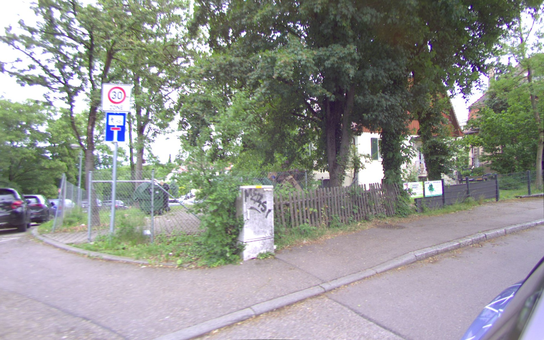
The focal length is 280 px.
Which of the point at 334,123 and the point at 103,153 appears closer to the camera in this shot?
the point at 334,123

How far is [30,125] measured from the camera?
39536 mm

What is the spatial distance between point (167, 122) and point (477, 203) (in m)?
11.3

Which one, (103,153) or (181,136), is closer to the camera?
(181,136)

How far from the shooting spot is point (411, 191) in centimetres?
868

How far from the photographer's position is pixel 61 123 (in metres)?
8.58

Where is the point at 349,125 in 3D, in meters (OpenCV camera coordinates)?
(2.21, -1.07, 7.63)

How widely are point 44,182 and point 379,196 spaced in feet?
152

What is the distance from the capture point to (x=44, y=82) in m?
8.39

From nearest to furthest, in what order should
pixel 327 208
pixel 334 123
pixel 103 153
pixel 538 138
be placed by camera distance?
1. pixel 327 208
2. pixel 334 123
3. pixel 538 138
4. pixel 103 153

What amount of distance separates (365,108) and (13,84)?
33.2 feet

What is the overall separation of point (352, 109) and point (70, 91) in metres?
8.73

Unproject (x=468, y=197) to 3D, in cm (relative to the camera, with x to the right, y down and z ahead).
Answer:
(738, 109, 1038)

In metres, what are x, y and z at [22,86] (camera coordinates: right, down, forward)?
(-7.32, -2.30, 8.37)

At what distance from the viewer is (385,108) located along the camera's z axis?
6.86 metres

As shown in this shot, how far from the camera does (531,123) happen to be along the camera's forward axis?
16.7 meters

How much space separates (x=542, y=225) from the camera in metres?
6.99

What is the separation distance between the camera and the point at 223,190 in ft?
13.9

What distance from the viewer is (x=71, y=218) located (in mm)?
9798

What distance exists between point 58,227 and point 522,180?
75.4 ft

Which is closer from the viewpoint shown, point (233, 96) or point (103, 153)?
point (233, 96)

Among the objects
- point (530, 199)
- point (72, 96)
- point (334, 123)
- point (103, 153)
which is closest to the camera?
point (334, 123)

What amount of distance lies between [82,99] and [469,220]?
35.0ft
